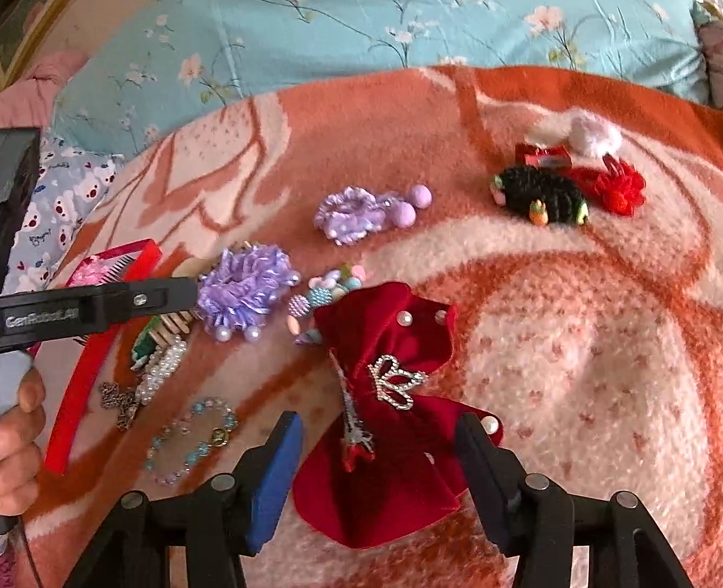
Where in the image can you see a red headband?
(86, 378)

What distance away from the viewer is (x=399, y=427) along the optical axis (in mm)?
117

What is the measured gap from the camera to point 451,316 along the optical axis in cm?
16.4

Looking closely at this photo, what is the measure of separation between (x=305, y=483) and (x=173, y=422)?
118 mm

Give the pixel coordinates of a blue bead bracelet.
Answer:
(193, 440)

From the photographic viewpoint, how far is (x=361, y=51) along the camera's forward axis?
1.323 feet

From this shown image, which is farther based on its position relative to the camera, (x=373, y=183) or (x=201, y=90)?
(x=201, y=90)

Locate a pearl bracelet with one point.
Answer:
(161, 373)

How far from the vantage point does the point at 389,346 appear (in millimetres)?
143

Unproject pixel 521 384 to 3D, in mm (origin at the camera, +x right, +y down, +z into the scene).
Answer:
(74, 40, 136)

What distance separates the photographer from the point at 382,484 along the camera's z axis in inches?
4.07

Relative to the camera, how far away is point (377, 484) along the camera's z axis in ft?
0.341

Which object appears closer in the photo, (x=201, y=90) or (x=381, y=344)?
(x=381, y=344)

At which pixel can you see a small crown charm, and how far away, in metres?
[396,386], 0.132 metres

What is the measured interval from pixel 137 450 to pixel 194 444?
2.53 inches

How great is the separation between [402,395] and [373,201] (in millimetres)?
157

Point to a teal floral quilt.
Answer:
[370, 20]

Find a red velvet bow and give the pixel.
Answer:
[396,426]

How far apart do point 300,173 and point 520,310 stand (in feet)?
0.967

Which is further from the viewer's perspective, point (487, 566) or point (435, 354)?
point (435, 354)

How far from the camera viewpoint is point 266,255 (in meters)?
0.219

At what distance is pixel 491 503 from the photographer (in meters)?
0.064

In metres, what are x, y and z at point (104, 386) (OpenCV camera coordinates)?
(-0.262, 0.082, 0.249)
